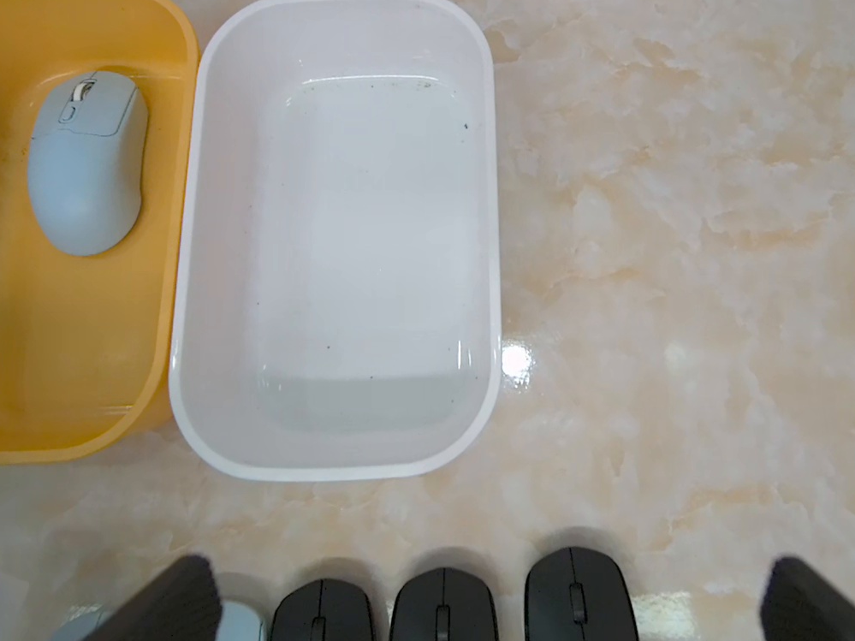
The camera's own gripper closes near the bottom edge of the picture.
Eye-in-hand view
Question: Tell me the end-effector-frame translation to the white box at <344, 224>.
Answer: Left by 95 mm, then down by 49 mm, then forward by 274 mm

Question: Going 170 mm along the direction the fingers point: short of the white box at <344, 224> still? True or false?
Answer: True

